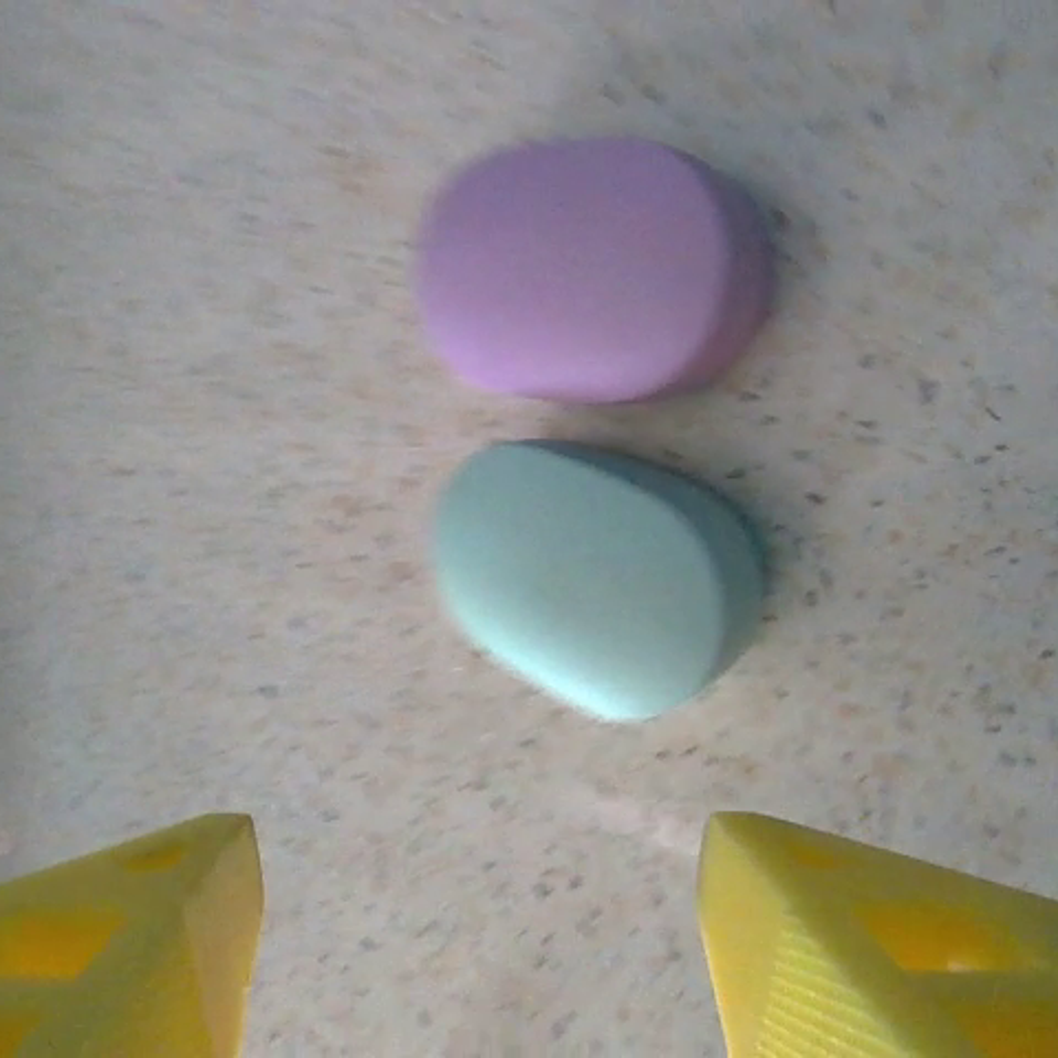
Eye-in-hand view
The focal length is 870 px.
From the lens, the purple case at x=594, y=270 is about 13.1 cm away.
A straight line from the green case at x=596, y=578 to the purple case at x=594, y=270 would be 4.8 cm long.
Along its longest axis, the purple case at x=594, y=270 measures 6.1 cm.
The green case at x=596, y=578 sits 14.0 cm from the camera.
